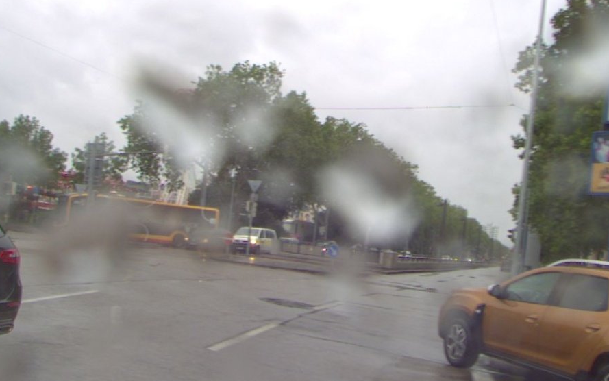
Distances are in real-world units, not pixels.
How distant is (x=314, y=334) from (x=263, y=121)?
53.3 metres

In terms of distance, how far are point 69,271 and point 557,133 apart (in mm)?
19171

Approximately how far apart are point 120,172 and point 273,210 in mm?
21514

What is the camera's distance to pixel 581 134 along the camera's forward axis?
76.7ft

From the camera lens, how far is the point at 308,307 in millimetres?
13877

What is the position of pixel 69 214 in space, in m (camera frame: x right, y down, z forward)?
(-16.09, 1.58, 45.86)

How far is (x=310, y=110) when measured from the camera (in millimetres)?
63678

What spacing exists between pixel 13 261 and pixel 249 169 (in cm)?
6152

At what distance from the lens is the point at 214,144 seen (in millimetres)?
61696

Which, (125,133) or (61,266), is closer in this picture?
(61,266)

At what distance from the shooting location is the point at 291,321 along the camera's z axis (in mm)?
11190

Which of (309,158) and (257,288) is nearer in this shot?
(257,288)

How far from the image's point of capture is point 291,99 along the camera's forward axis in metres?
60.2

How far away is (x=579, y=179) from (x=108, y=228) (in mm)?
33565

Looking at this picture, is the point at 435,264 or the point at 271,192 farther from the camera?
the point at 271,192

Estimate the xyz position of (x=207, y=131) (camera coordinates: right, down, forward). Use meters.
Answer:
(-9.66, -5.63, 67.42)

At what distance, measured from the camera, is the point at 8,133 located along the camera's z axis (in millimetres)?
62456

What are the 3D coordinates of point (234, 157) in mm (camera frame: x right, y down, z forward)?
(-7693, -3467, 74030)

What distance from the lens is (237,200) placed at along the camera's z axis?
2523 inches

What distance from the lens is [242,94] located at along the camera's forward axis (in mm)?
67538

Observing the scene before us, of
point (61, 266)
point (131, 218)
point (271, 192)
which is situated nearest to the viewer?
point (61, 266)

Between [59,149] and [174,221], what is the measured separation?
74.7 feet

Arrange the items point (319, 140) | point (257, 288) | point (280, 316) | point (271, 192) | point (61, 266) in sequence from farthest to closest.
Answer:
point (271, 192)
point (319, 140)
point (257, 288)
point (61, 266)
point (280, 316)
